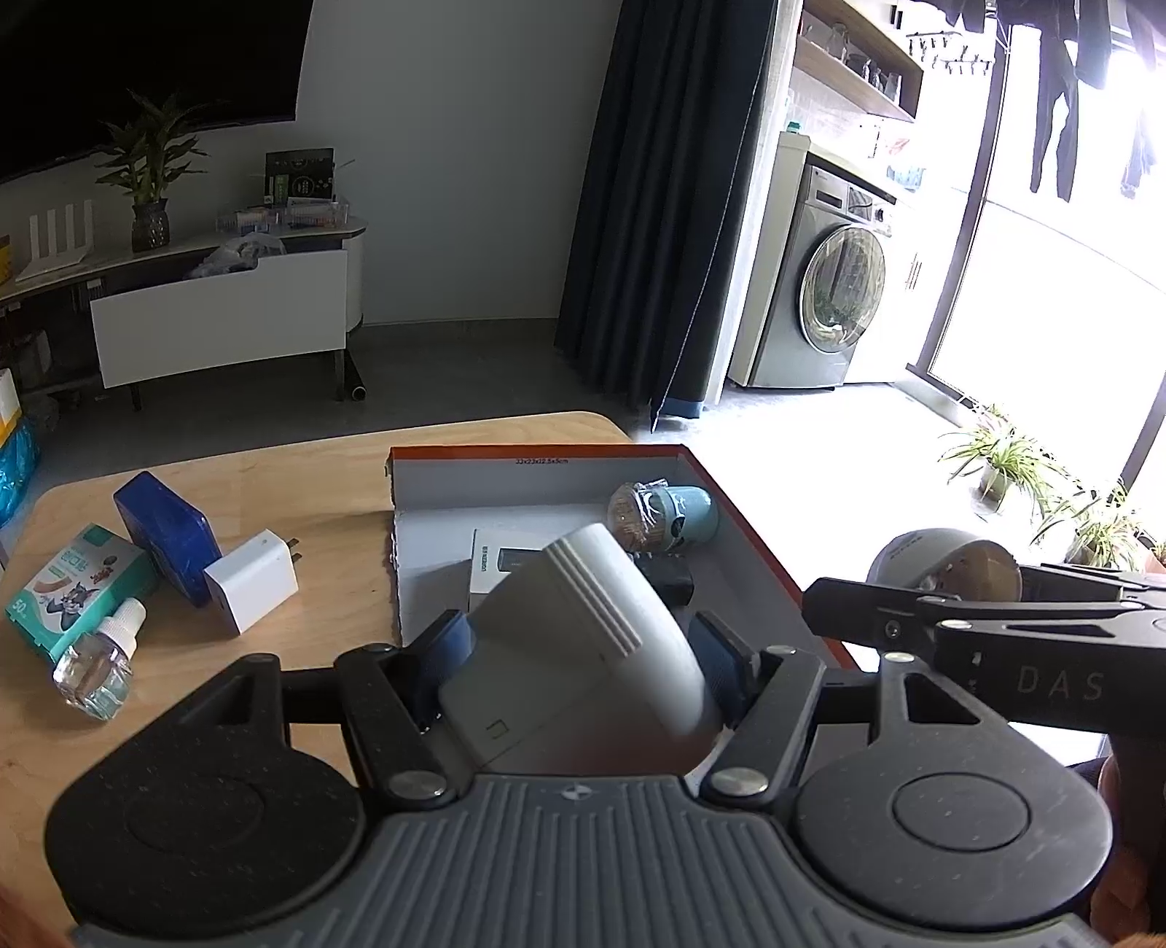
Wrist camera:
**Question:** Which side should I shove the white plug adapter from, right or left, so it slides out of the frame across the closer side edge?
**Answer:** Right.

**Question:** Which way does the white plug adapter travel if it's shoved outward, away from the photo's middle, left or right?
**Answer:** Left.

